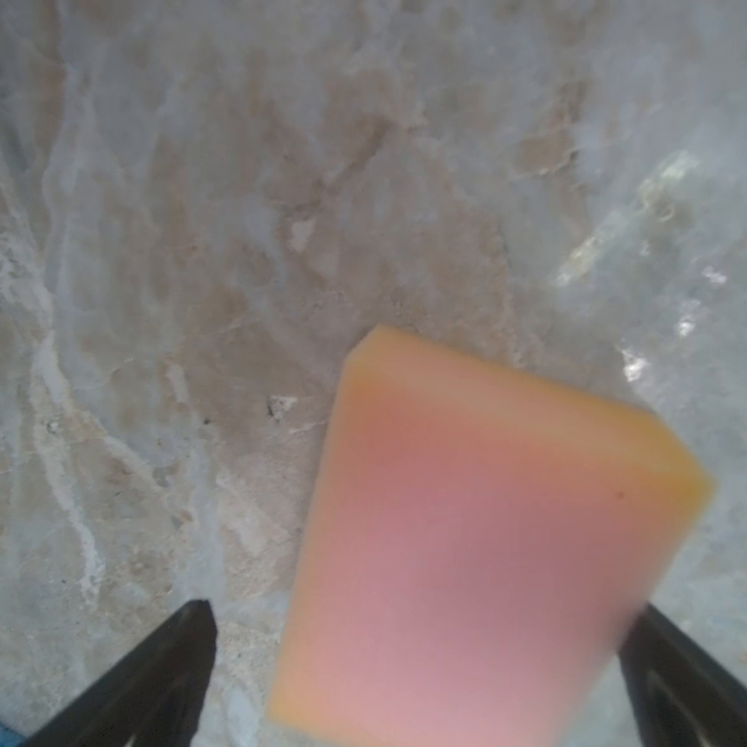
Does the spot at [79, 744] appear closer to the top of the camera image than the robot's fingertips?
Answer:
No.
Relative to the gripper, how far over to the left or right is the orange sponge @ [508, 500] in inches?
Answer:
Taken left-right from the claw, the orange sponge @ [508, 500] is located 0.7 inches to the right.
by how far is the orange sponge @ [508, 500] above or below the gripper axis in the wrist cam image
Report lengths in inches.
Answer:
Looking through the wrist camera, the vertical separation between the gripper's forward line and the orange sponge @ [508, 500] is 1.3 inches up.
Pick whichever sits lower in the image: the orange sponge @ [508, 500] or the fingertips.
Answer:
In the image, the fingertips appear lower than the orange sponge @ [508, 500].
